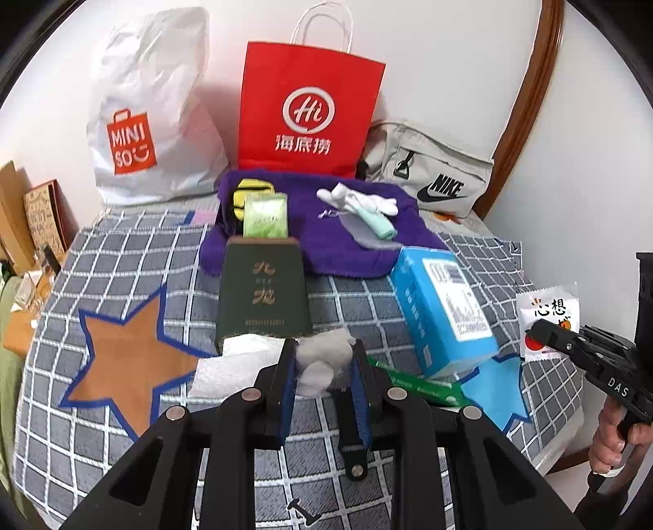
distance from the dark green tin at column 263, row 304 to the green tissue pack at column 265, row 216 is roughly 13.5 centimetres
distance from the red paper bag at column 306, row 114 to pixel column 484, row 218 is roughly 67.7 centimetres
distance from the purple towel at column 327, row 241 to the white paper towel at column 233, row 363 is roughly 25.4 centimetres
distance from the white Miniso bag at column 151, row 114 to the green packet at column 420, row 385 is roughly 45.8 centimetres
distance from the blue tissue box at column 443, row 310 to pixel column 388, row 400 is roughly 20.2 centimetres
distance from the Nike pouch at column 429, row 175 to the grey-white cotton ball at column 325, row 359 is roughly 47.6 centimetres
